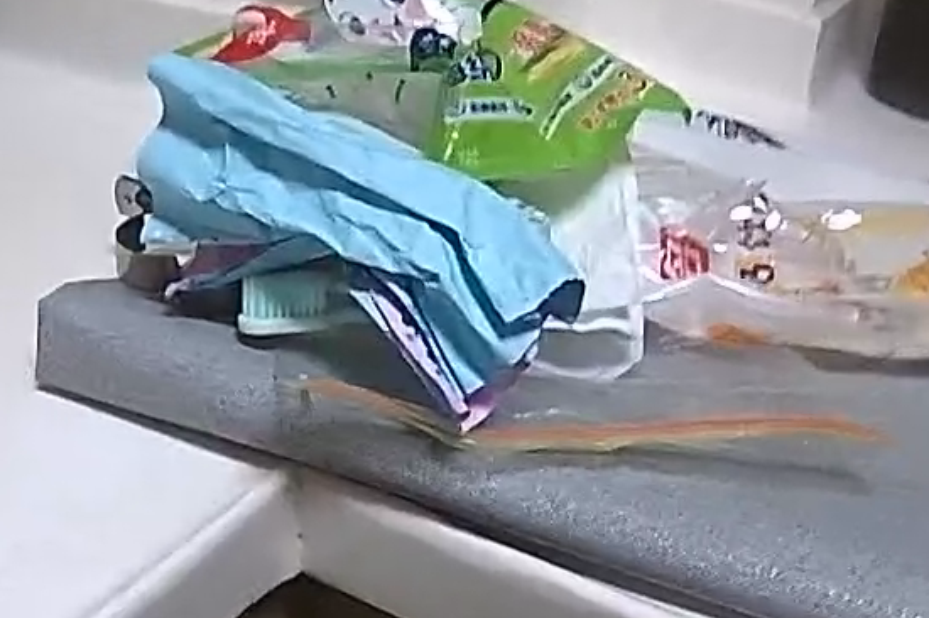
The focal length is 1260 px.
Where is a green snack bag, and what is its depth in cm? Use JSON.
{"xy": [534, 98], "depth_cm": 42.8}
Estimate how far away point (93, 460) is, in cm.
38.3
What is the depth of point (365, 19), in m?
0.445
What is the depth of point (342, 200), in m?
0.348
